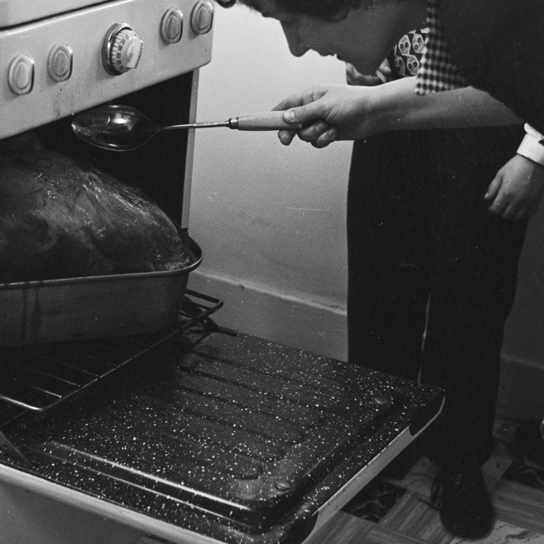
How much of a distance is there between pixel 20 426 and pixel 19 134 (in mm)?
257

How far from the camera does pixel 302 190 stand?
135 centimetres

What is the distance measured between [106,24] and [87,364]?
323mm

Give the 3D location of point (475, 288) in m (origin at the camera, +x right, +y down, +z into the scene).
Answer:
(0.17, 0.01, 1.08)

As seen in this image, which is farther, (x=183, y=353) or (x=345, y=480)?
(x=183, y=353)

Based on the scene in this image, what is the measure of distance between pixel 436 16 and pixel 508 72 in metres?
0.14

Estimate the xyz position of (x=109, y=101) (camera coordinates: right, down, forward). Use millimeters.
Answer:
(-147, -155, 1153)

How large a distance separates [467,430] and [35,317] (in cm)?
41

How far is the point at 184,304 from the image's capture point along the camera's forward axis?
4.25ft

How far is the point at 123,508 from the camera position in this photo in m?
1.01

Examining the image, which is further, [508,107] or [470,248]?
[470,248]

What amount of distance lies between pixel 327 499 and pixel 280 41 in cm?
52

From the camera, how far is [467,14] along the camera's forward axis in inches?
33.7

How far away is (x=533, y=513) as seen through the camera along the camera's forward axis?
48.7 inches

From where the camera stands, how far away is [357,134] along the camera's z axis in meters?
1.08

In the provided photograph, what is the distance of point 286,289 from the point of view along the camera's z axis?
54.7 inches

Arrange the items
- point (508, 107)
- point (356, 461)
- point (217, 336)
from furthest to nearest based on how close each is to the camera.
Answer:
point (217, 336), point (356, 461), point (508, 107)

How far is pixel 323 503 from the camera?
1016mm

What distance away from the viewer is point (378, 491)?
1.40 m

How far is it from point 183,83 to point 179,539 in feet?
1.49

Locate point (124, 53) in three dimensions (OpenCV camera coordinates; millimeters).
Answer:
(-127, -188, 1088)

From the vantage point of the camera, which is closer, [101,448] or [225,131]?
[101,448]

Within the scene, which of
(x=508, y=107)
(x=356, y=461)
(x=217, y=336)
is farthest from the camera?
(x=217, y=336)
